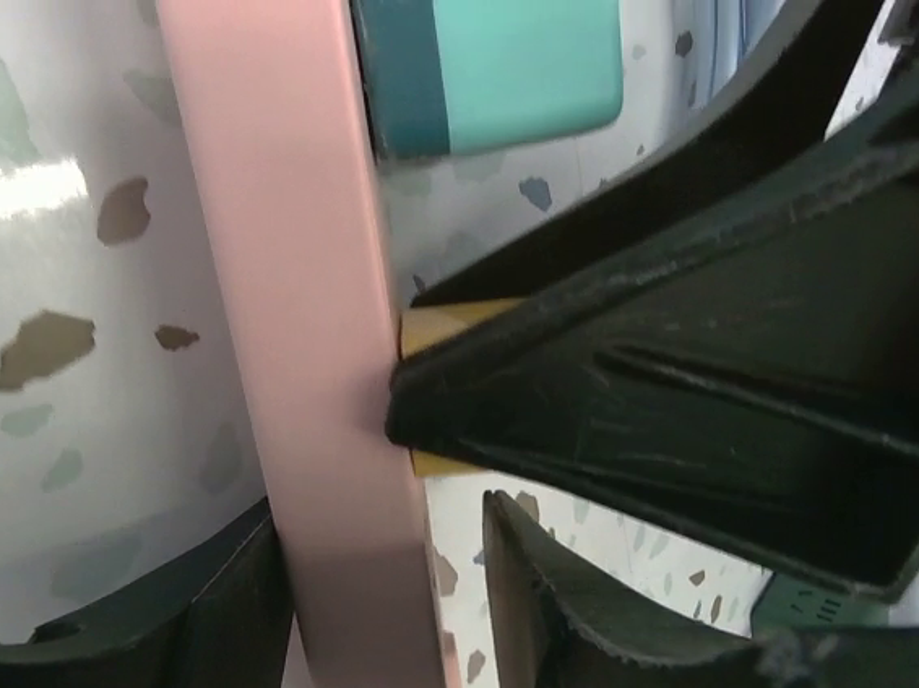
**Question:** From the camera's viewpoint, on which side of the teal plug near (468,77) is the pink strip near (265,72) located: left or right?
**Answer:** left

**Question:** After releasing the teal plug near (468,77), which way in the camera image should the wrist move to get to the pink strip near (265,72), left or right?
**Answer:** left

